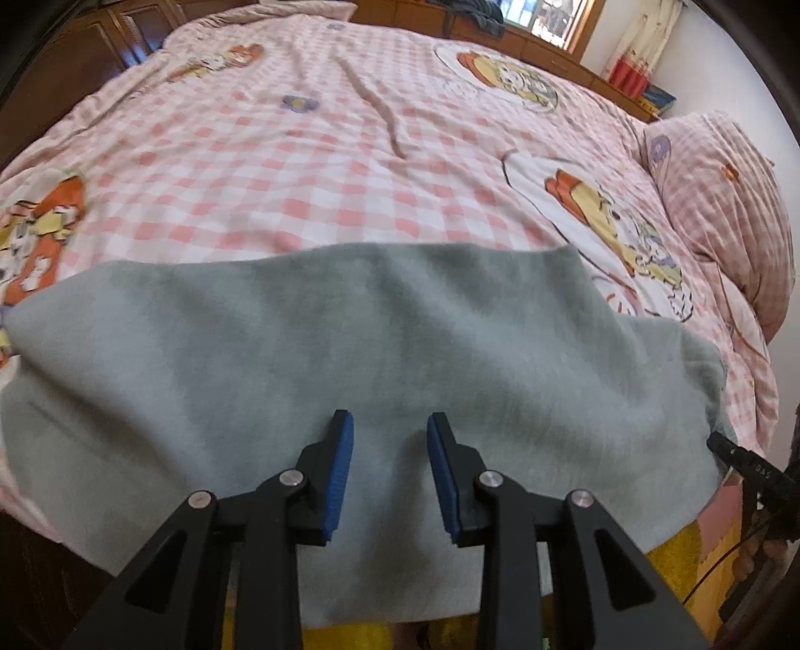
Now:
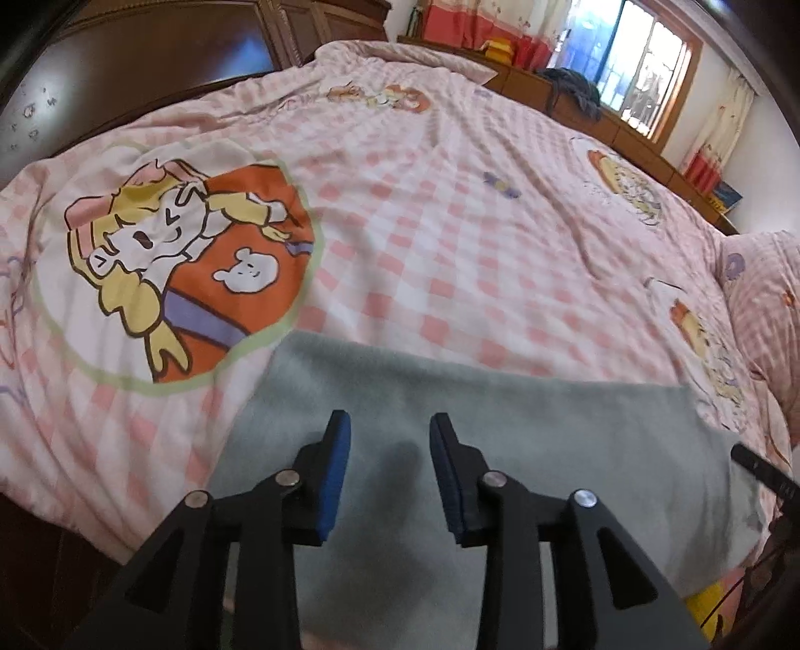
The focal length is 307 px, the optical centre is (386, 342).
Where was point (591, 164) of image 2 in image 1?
[461, 65]
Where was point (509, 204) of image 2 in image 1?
[299, 117]
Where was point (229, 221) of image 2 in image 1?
[37, 238]
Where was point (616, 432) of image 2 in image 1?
[318, 325]
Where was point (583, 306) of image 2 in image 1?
[339, 186]
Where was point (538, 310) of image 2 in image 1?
[252, 208]
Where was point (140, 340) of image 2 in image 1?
out of view
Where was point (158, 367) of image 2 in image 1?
out of view
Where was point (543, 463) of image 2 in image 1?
[180, 374]
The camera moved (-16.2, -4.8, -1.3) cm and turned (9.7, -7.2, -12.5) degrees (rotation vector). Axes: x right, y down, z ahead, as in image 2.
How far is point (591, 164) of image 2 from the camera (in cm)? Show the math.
Match in image 1: (461, 65)
Lens distortion: too large to triangulate
Depth ≈ 56.2 cm
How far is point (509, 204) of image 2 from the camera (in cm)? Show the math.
Match in image 1: (299, 117)
Lens distortion: too large to triangulate
Depth ≈ 32.8 cm
